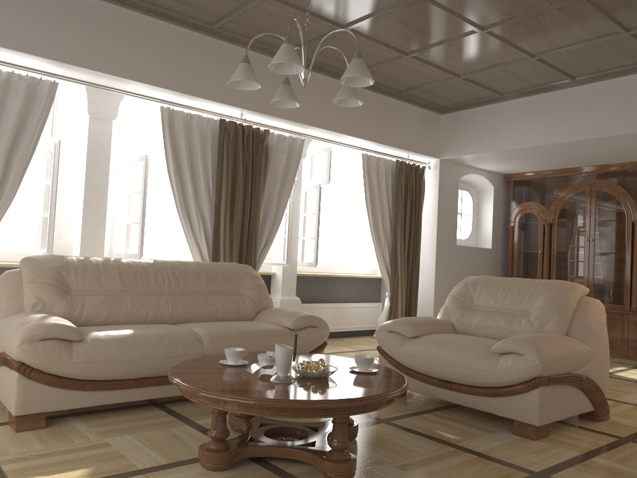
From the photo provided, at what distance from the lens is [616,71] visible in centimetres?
523

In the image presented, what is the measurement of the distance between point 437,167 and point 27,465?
5.61 m

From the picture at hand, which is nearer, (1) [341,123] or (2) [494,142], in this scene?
(1) [341,123]

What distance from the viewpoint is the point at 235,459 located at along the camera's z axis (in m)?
2.46

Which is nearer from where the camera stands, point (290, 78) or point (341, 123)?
point (290, 78)

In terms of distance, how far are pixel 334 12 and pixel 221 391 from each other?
3214 millimetres

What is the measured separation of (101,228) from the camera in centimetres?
475

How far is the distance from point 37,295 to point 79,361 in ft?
2.18

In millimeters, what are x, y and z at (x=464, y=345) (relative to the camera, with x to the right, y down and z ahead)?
(933, 682, 3527)

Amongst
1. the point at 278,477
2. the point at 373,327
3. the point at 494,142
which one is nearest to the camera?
the point at 278,477

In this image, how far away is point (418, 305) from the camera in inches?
275

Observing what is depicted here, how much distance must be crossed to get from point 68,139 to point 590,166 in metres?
5.91

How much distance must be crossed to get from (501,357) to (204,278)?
2.17m

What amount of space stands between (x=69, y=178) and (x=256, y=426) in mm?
3209

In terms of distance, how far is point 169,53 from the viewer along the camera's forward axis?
180 inches

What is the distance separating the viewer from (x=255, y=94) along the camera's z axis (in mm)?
5123

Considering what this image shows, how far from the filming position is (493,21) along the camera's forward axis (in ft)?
14.3

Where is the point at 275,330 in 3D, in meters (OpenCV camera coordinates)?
(-0.30, 0.64, 3.84)

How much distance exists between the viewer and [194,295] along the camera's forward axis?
4.05 m

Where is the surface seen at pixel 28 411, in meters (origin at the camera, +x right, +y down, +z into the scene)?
(-1.49, 0.89, 2.84)

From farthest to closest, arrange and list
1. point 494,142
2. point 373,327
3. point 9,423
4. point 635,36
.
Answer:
point 373,327 → point 494,142 → point 635,36 → point 9,423

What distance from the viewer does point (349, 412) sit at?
2289 millimetres

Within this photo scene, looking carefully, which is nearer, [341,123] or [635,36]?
[635,36]
